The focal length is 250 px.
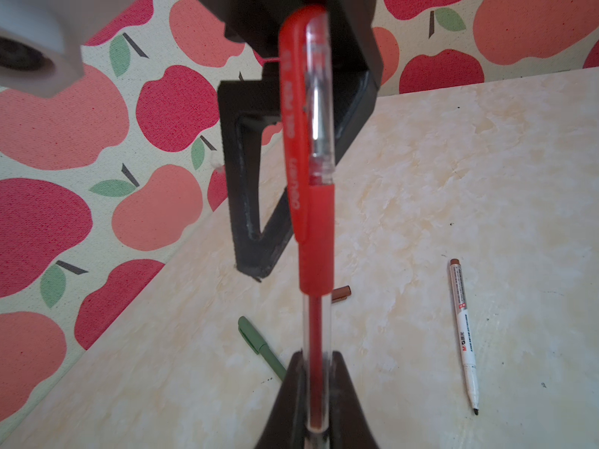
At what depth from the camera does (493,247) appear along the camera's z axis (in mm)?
262

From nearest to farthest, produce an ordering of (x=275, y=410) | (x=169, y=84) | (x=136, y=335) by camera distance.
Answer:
(x=275, y=410), (x=136, y=335), (x=169, y=84)

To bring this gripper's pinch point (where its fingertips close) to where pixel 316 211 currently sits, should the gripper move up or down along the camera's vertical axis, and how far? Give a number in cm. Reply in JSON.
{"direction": "up", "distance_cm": 5.2}

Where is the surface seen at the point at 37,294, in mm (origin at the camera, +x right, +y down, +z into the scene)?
(-430, 108, 450)

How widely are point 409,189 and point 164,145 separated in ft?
1.634

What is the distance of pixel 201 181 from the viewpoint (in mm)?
617

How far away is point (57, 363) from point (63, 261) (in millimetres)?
171

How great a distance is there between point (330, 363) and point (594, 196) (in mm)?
356

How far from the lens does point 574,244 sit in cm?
22.9

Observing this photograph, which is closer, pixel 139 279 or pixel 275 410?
pixel 275 410

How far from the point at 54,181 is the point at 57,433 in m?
0.353

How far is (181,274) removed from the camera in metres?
0.494

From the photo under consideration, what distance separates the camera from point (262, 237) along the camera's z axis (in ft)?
0.284

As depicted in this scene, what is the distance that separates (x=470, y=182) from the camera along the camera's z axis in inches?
12.97

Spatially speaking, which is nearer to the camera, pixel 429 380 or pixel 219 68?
pixel 429 380

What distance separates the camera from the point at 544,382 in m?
0.183

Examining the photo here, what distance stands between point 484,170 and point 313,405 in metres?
0.380

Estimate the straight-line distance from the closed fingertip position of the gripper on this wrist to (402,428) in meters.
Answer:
0.176

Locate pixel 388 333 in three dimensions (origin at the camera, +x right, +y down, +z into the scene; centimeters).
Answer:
(9.3, 10.6, 25.7)

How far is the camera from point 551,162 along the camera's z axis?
0.292 metres

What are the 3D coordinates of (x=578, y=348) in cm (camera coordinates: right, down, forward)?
(22.1, 9.2, 18.5)

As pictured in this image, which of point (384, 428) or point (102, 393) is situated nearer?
point (384, 428)

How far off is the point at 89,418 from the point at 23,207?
31.5 centimetres

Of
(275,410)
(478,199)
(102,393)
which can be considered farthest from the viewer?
(102,393)

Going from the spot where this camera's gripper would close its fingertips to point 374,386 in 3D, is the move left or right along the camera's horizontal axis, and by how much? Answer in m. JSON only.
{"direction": "right", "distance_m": 0.064}

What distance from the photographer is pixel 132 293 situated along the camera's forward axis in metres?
0.544

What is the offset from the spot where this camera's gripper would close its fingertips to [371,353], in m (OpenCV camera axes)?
(0.067, 0.074, 0.158)
